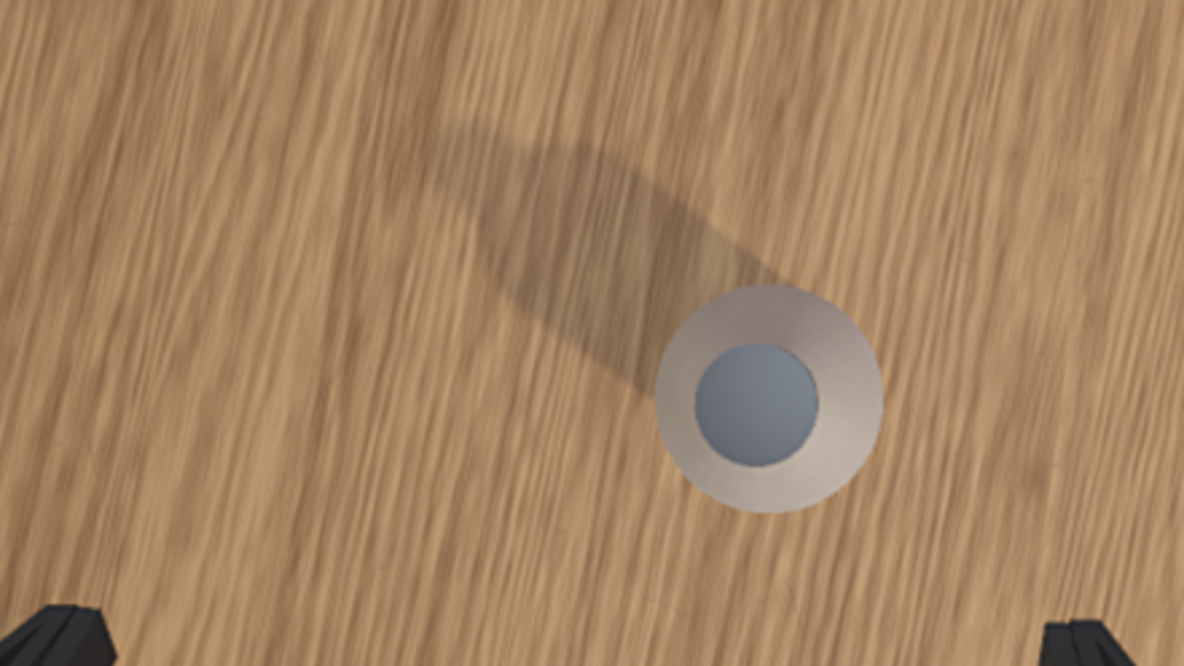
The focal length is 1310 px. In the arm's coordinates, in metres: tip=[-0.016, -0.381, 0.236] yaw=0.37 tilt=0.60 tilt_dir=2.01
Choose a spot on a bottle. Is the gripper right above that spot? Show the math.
Bottle: pixel (769, 398)
Spot straight below the gripper: (745, 458)
Offset right in the image: about 0.007 m
Offset up in the image: about 0.016 m
Image right, in the arm's axes = (cos(yaw), sin(yaw)) = (cos(0.37), sin(0.37)) = (0.932, 0.362)
Image up, in the arm's axes = (-sin(yaw), cos(yaw)) = (-0.362, 0.932)
Move = offset right * image right + offset up * image up = 0.007 * (0.932, 0.362) + 0.016 * (-0.362, 0.932) = (0.001, 0.017) m
Goal = tip + move = (-0.016, -0.381) + (0.001, 0.017) = (-0.015, -0.364) m
Length of the move = sqrt(0.001^2 + 0.017^2) = 0.017 m
Lined up (within 0.02 m)? 0.017 < 0.02, so yes
